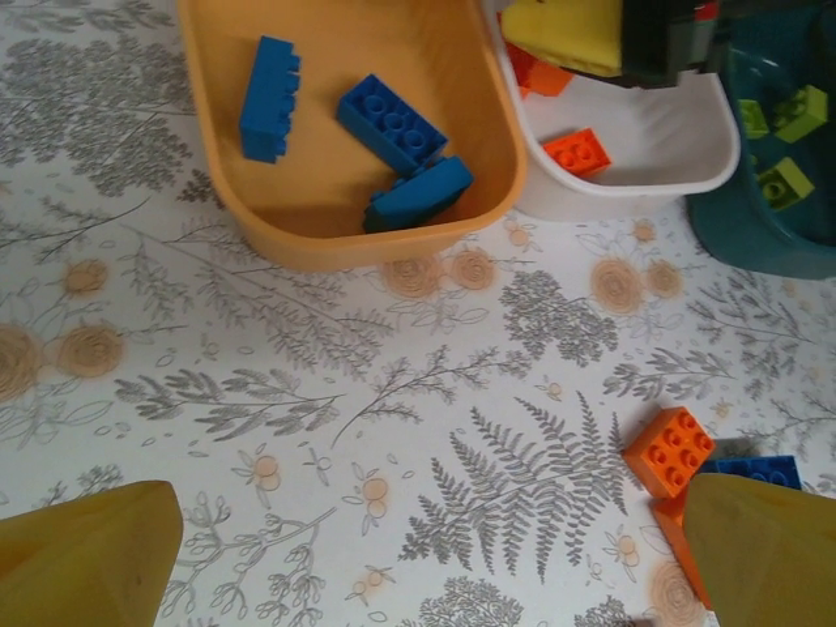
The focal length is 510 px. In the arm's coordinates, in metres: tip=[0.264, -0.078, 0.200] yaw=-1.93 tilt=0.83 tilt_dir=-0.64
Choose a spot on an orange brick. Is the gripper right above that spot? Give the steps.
Orange brick: at (669, 451)
Spot straight below the gripper: (328, 497)
Error right in the image: about 0.199 m
Error up in the image: about 0.024 m
Image right, in the arm's axes = (cos(yaw), sin(yaw)) = (cos(-1.93), sin(-1.93)) = (-0.352, -0.936)
Image up, in the arm's axes = (-sin(yaw), cos(yaw)) = (0.936, -0.352)
Move = error right * image right + error up * image up = 0.199 * (-0.352, -0.936) + 0.024 * (0.936, -0.352) = (-0.048, -0.195) m
New position = tip + move = (0.264, -0.078) + (-0.048, -0.195) = (0.216, -0.273) m
Distance to move = sqrt((-0.048)^2 + (-0.195)^2) = 0.201 m
Lined up (within 0.02 m)? 0.201 >= 0.02, so no
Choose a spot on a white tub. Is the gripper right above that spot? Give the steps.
White tub: at (653, 170)
Spot straight below the gripper: (328, 497)
Error right in the image: about 0.231 m
Error up in the image: about 0.230 m
Image right, in the arm's axes = (cos(yaw), sin(yaw)) = (cos(-1.93), sin(-1.93)) = (-0.352, -0.936)
Image up, in the arm's axes = (-sin(yaw), cos(yaw)) = (0.936, -0.352)
Move = error right * image right + error up * image up = 0.231 * (-0.352, -0.936) + 0.230 * (0.936, -0.352) = (0.134, -0.297) m
New position = tip + move = (0.264, -0.078) + (0.134, -0.297) = (0.398, -0.375) m
Distance to move = sqrt(0.134^2 + (-0.297)^2) = 0.326 m
Lined up (within 0.02 m)? 0.326 >= 0.02, so no
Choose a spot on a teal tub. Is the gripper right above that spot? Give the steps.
Teal tub: at (784, 242)
Spot straight below the gripper: (328, 497)
Error right in the image: about 0.277 m
Error up in the image: about 0.151 m
Image right, in the arm's axes = (cos(yaw), sin(yaw)) = (cos(-1.93), sin(-1.93)) = (-0.352, -0.936)
Image up, in the arm's axes = (-sin(yaw), cos(yaw)) = (0.936, -0.352)
Move = error right * image right + error up * image up = 0.277 * (-0.352, -0.936) + 0.151 * (0.936, -0.352) = (0.044, -0.312) m
New position = tip + move = (0.264, -0.078) + (0.044, -0.312) = (0.308, -0.390) m
Distance to move = sqrt(0.044^2 + (-0.312)^2) = 0.315 m
Lined up (within 0.02 m)? 0.315 >= 0.02, so no
